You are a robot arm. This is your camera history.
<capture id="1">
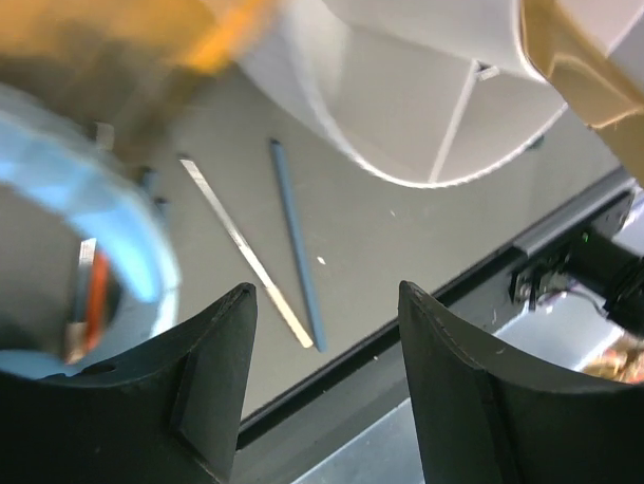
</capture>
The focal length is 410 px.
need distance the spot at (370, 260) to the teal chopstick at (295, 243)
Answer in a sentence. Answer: The distance from the spot at (370, 260) to the teal chopstick at (295, 243) is 8 centimetres.
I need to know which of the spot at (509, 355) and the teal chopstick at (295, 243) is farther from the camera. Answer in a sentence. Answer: As for the spot at (509, 355) and the teal chopstick at (295, 243), the farther away is the teal chopstick at (295, 243).
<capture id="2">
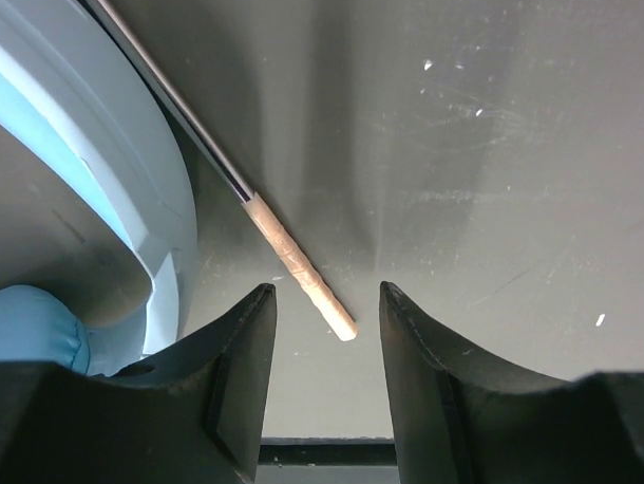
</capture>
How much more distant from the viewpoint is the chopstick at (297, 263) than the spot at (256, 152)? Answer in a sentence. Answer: From the viewpoint, the chopstick at (297, 263) is farther than the spot at (256, 152) by approximately 3 centimetres.
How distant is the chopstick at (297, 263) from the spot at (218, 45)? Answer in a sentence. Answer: Measured in 3D, the distance from the spot at (218, 45) to the chopstick at (297, 263) is 8 centimetres.
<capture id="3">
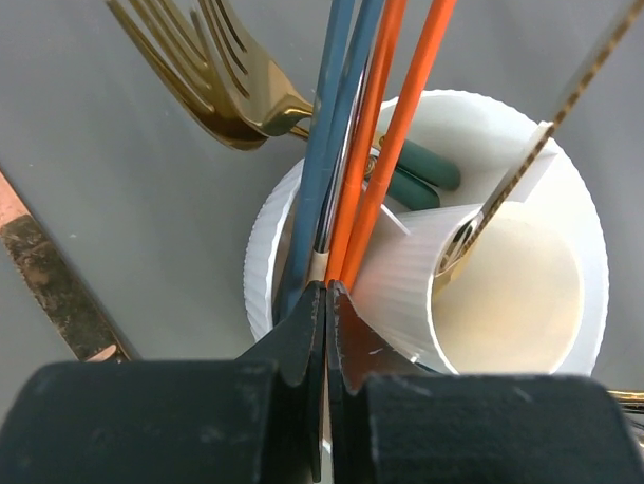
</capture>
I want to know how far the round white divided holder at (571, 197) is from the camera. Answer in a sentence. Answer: The round white divided holder at (571, 197) lies at roughly 18 centimetres from the camera.
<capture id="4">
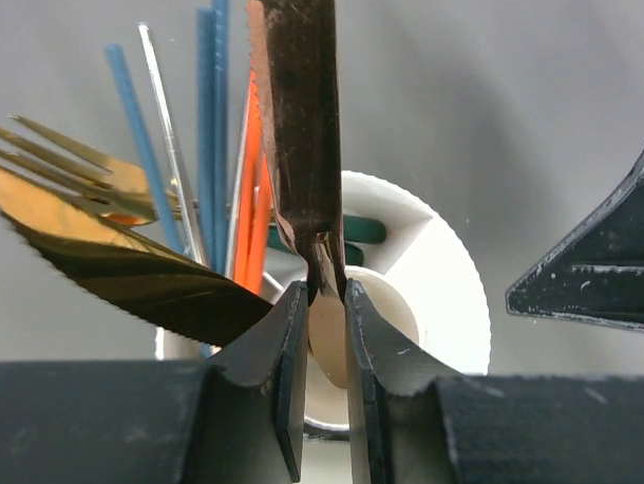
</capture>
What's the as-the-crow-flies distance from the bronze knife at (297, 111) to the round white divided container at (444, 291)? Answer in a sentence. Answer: A string stretched from the bronze knife at (297, 111) to the round white divided container at (444, 291) would measure 13 centimetres.
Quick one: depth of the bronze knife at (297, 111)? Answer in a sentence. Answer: The camera sees the bronze knife at (297, 111) at a depth of 10 centimetres.
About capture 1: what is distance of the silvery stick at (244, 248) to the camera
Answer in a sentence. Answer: The depth of the silvery stick at (244, 248) is 24 centimetres.
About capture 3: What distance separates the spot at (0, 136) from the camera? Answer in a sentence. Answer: The spot at (0, 136) is at a depth of 19 centimetres.
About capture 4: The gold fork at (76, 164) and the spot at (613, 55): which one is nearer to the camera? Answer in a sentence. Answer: Depth-wise, of the gold fork at (76, 164) and the spot at (613, 55), the nearer is the gold fork at (76, 164).
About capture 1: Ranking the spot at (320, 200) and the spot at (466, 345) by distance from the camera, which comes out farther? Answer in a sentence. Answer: Of the spot at (320, 200) and the spot at (466, 345), the one with the larger depth is the spot at (320, 200).
